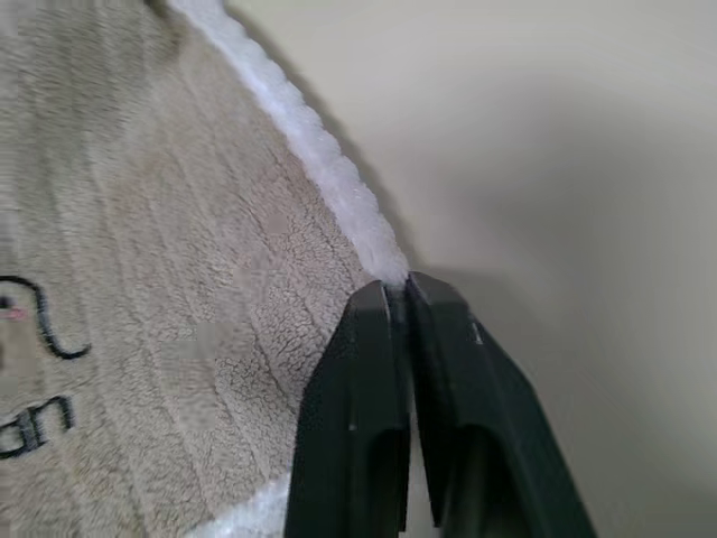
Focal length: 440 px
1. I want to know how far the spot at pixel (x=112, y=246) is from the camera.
0.113 meters
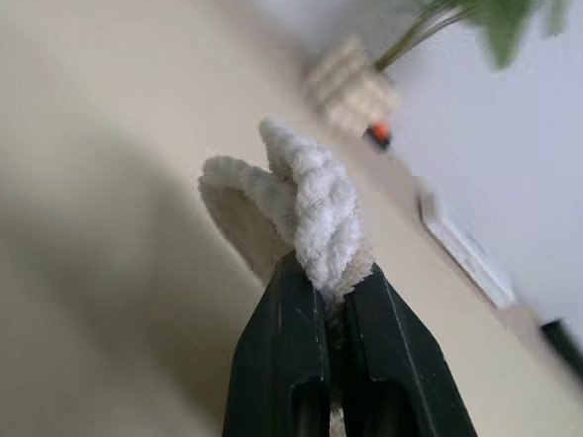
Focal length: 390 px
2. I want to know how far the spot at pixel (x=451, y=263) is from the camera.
0.538 meters
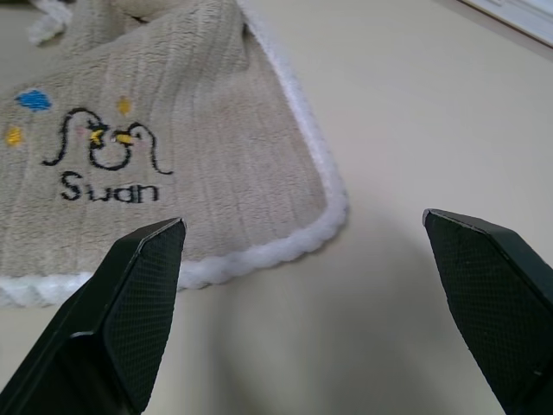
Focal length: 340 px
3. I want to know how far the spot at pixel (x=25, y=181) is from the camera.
0.133 meters
